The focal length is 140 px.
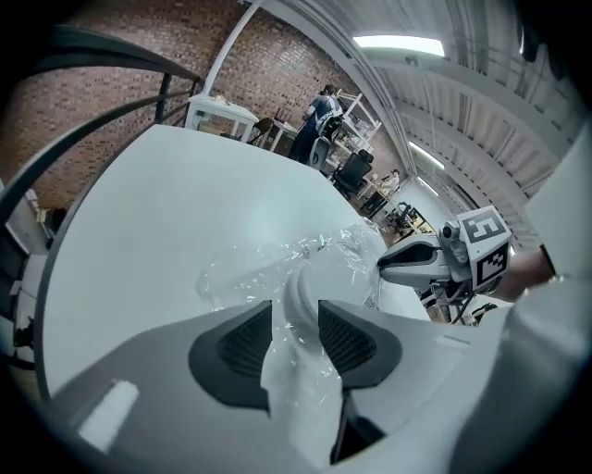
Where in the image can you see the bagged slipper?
(306,277)

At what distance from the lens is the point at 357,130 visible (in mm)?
2393

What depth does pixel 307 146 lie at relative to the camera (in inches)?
67.49

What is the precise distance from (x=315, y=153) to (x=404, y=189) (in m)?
5.490

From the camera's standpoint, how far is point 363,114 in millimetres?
2092

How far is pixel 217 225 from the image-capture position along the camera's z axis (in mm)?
155

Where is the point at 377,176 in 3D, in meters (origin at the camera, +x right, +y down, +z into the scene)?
(3.131, -2.191, 4.659)

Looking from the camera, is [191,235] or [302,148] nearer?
[191,235]

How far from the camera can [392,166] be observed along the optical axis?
453.9cm

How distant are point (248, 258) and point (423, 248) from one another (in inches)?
10.24

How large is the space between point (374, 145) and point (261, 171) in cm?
473.8

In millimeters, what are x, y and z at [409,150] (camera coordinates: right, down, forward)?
(3838, -2820, 3528)

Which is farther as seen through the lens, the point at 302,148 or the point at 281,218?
the point at 302,148

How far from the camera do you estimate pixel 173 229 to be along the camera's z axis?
11.9cm

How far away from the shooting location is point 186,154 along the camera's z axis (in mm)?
204

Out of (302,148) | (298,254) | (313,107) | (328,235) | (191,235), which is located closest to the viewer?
(191,235)

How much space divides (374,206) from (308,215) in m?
4.246

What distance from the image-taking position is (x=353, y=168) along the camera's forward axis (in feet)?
8.370
